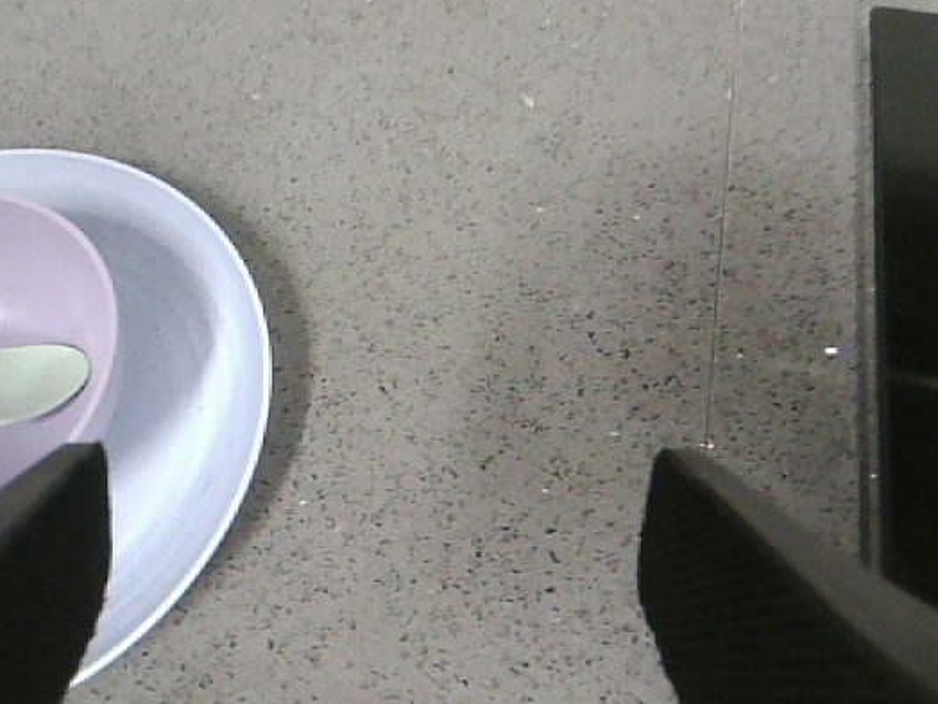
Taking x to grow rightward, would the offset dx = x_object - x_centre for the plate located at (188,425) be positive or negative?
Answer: negative
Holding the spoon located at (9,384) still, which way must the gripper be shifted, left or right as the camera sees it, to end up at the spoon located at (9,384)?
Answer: left
